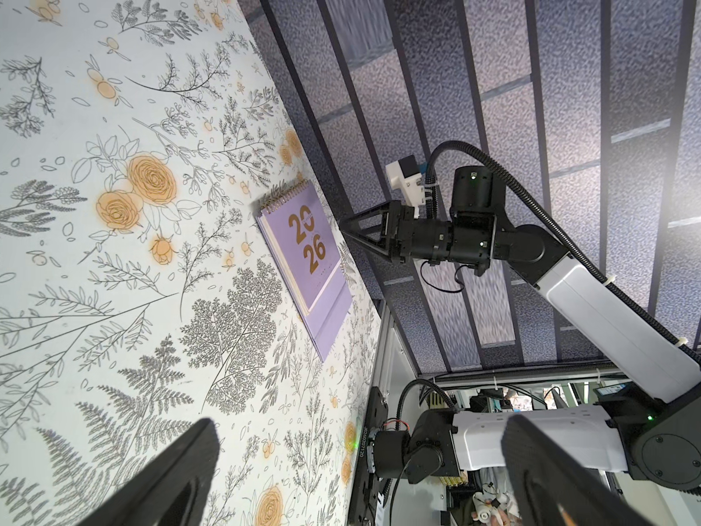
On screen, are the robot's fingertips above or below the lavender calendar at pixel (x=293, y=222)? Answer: below
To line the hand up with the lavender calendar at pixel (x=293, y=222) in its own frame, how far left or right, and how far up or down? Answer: left: 87 mm and down: 49 mm
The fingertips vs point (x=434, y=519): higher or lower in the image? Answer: higher
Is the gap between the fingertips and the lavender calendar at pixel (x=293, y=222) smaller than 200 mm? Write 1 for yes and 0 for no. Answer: 0
